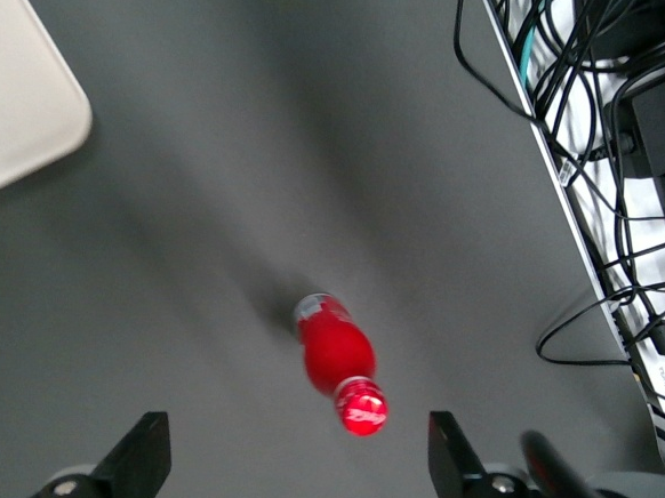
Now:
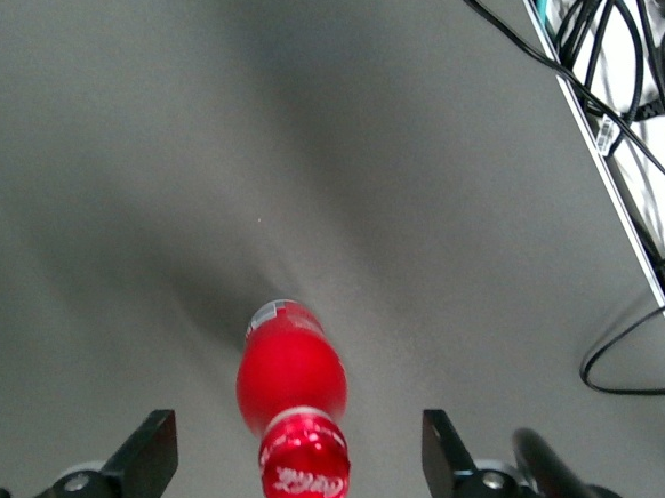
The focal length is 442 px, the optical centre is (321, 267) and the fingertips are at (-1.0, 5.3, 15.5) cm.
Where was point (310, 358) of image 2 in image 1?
[353, 343]
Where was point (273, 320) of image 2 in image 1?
[321, 313]
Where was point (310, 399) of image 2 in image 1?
[358, 371]
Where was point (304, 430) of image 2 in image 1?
[360, 389]
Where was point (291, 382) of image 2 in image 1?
[345, 360]
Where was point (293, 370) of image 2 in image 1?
[345, 353]
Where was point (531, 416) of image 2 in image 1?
[498, 379]
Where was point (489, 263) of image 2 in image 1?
[473, 267]
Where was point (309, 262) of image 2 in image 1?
[340, 266]
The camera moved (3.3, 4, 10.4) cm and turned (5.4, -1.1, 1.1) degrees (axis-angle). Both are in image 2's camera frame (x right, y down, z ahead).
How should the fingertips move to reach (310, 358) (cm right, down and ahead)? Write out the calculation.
Match in image 1: (353, 343)
Lens distortion: small
Without the rotation = (353, 343) rotated by (-5.4, 1.1, -1.1) degrees = (364, 386)
Shift in x = 364 − 310 = 54 px
Pixels from centre = 364 − 321 = 43 px
Depth = (focal length × move right − pixels from centre × move ahead) / shift = (442 × 3.3 − 43 × 10.4) / 54 = (1458.6 − 447.2) / 54 = 1011.4 / 54 = 18.7 cm
Right of the camera = (x − centre x) × depth / focal length = (310 − 321) × 18.7 / 442 = -0.5 cm
Down from the camera = (y − centre y) × depth / focal length = (358 − 267) × 18.7 / 442 = 3.9 cm
Offset = (right, down, depth) − fingertips = (-0.5, 3.9, 18.7) − (-1.0, 5.3, 15.5) = (0.5, -1.4, 3.2) cm
If I closed now, would that point be between the fingertips? no
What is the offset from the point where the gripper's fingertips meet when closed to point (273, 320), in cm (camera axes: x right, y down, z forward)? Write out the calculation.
Match in image 1: (321, 313)
Lens distortion: small
Without the rotation = (321, 313) rotated by (-5.4, 1.1, -1.1) degrees = (331, 356)
Shift in x = 331 − 273 = 58 px
Pixels from centre = 331 − 321 = 10 px
Depth = (focal length × move right − pixels from centre × move ahead) / shift = (442 × 3.3 − 10 × 10.4) / 58 = (1458.6 − 104) / 58 = 1354.6 / 58 = 23.4 cm
Right of the camera = (x − centre x) × depth / focal length = (273 − 321) × 23.4 / 442 = -2.5 cm
Down from the camera = (y − centre y) × depth / focal length = (320 − 267) × 23.4 / 442 = 2.8 cm
Offset = (right, down, depth) − fingertips = (-2.5, 2.8, 23.4) − (-1.0, 5.3, 15.5) = (-1.5, -2.5, 7.9) cm
If I closed now, would that point be between the fingertips? no
